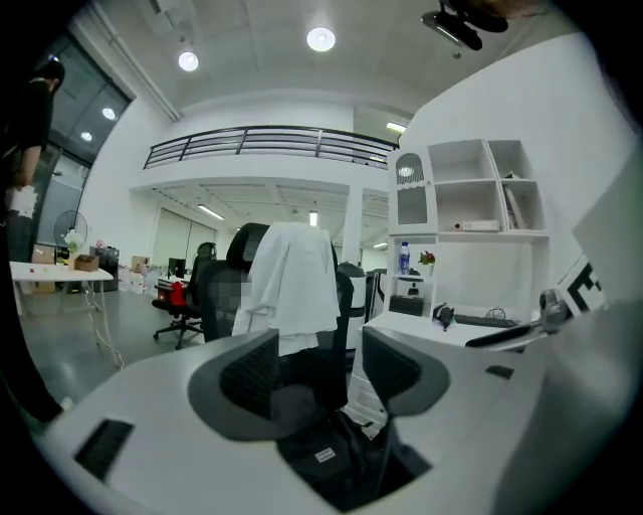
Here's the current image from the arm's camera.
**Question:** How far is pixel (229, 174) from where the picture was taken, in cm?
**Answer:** Around 231.8 cm.

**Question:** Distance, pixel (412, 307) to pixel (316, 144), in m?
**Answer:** Around 3.278 m.

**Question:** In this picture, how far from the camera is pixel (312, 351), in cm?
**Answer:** Around 44.2 cm.

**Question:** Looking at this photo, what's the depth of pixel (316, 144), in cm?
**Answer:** Around 268.2 cm.

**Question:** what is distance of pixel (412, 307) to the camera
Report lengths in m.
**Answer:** Around 0.856 m.

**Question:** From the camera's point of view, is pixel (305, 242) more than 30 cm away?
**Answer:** Yep.

